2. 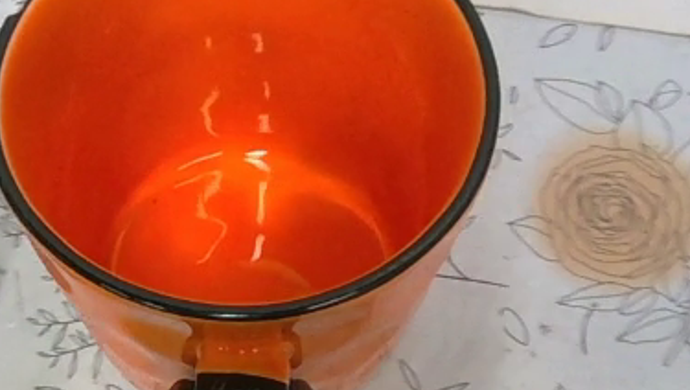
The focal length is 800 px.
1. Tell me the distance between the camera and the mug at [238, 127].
The depth is 8.0 inches.
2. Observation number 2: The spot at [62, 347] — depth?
The spot at [62, 347] sits about 8.1 inches away.
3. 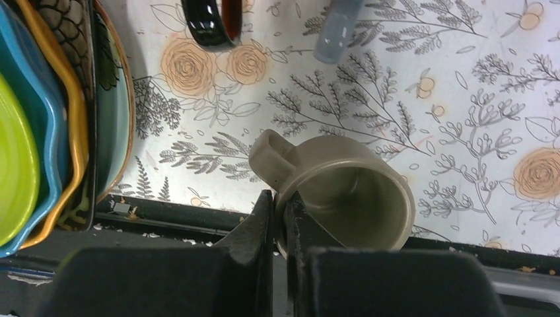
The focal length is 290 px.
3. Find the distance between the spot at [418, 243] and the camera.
Around 8.9 inches.
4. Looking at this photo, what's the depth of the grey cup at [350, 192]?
Around 6.6 inches.
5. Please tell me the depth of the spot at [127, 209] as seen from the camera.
It's 9.7 inches away.
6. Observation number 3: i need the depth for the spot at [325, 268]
About 1.3 inches.
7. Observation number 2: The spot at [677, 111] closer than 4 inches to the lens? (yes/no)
no
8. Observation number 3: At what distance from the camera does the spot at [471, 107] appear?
About 7.5 inches.
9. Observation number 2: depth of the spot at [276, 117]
About 7.9 inches.
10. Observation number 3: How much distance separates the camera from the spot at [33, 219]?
Its depth is about 6.3 inches.
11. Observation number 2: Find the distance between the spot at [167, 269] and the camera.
7.9 inches or so.
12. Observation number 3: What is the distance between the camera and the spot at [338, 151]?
The spot at [338, 151] sits about 5.1 inches away.
